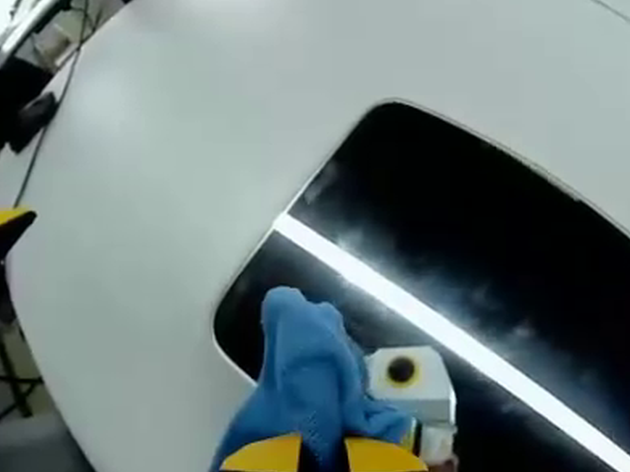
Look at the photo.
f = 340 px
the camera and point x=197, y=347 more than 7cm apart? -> Yep.
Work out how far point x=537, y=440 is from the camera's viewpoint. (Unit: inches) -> Approx. 3.8in.
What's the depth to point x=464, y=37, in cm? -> Approx. 19.4cm.
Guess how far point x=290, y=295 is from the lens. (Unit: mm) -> Approx. 120mm.
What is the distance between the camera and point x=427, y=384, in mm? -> Approx. 116mm.
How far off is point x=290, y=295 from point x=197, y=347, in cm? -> Approx. 7.0cm.
